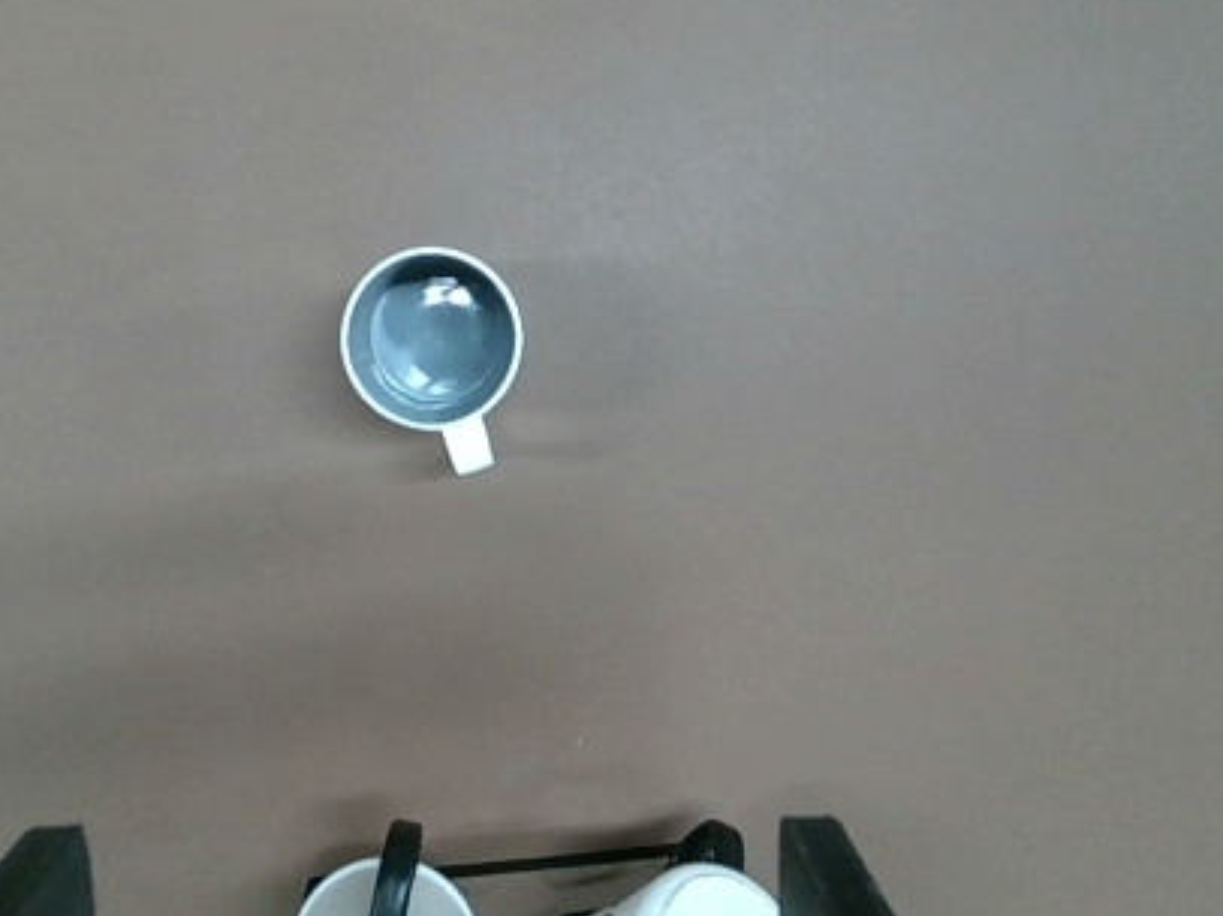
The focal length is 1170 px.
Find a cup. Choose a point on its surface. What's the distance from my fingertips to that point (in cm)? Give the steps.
Where the fingertips would meet: at (436, 842), depth ~ 16.4 cm
Cup: at (429, 335), depth ~ 59.4 cm
Forward = object depth - fingertip depth = 59.4 - 16.4 = 43.0 cm
Right of the fingertips ~ -3.2 cm
Down from the fingertips ~ -10.1 cm
Distance = sqrt(forward**2 + right**2 + down**2) = sqrt(43.0**2 + (-3.2)**2 + (-10.1)**2) = 44.3 cm
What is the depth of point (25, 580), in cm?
62.9
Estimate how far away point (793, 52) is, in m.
0.609
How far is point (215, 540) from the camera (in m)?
0.629
